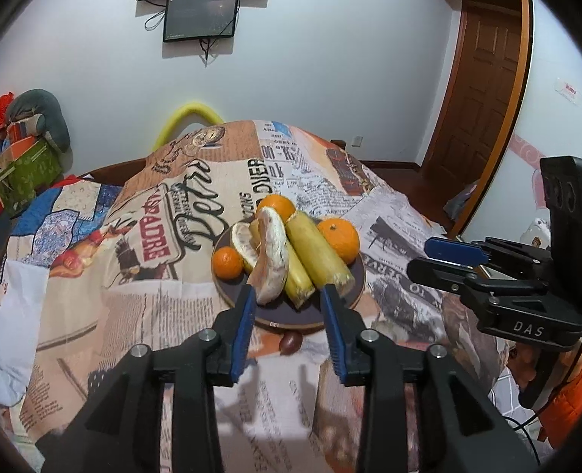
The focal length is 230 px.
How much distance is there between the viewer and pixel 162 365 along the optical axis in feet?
0.21

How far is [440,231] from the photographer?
1.43m

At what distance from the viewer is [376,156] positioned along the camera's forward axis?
195.6 centimetres

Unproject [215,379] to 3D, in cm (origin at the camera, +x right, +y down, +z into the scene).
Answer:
(-2.5, 4.8, 6.5)

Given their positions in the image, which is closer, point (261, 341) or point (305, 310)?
point (261, 341)

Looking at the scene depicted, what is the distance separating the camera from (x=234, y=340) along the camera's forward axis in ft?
0.26

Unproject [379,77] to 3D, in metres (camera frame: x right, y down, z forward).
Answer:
(0.679, -1.212, 1.390)

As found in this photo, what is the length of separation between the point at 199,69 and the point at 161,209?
117.8 centimetres

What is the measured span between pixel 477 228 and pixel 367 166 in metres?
1.13

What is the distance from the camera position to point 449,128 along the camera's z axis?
1624 mm

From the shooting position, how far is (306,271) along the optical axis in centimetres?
25.1

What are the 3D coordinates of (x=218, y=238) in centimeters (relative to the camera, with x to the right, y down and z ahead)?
(-10.5, 0.3, 32.7)

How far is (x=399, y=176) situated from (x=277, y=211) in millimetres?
2068

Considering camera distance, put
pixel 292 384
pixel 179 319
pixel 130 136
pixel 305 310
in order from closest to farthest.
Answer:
pixel 292 384
pixel 179 319
pixel 305 310
pixel 130 136

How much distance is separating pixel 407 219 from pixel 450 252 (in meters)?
0.30

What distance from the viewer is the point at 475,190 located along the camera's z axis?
1.04m

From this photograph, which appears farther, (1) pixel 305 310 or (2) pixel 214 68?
(2) pixel 214 68

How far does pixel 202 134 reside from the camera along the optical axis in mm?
578

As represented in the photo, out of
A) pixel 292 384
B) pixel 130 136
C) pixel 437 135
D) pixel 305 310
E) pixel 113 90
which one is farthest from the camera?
pixel 437 135

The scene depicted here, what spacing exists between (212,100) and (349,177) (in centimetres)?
111.5

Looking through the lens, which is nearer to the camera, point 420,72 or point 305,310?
point 305,310

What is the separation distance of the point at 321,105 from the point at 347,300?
5.116 ft

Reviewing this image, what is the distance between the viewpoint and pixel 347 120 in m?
1.59
